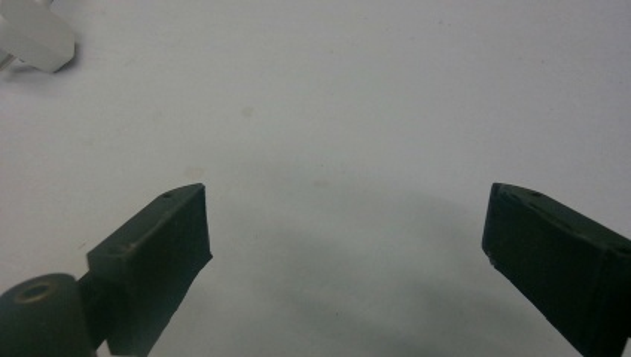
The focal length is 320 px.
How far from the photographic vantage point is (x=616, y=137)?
0.157 meters

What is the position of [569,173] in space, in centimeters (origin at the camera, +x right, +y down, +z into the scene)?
(11.5, -0.2, 14.6)

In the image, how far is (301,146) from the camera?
15.8 centimetres

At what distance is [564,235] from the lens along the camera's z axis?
0.228ft

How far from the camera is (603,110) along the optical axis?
16.6 cm

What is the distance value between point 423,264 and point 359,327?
3.4cm

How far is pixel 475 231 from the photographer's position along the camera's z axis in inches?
5.14

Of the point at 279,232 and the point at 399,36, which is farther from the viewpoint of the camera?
the point at 399,36

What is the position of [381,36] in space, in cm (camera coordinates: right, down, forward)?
(4.3, -9.1, 20.7)

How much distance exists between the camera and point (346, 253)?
12.7cm

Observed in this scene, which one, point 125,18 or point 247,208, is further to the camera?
point 125,18

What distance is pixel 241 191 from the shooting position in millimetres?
144

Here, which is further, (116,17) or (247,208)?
(116,17)

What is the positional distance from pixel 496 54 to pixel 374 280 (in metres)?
0.161

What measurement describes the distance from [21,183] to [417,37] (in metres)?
0.230

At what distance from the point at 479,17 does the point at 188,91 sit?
19.6 centimetres

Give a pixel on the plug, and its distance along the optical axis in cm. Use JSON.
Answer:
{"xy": [30, 34], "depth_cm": 17.3}

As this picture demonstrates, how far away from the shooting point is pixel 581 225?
0.228 feet
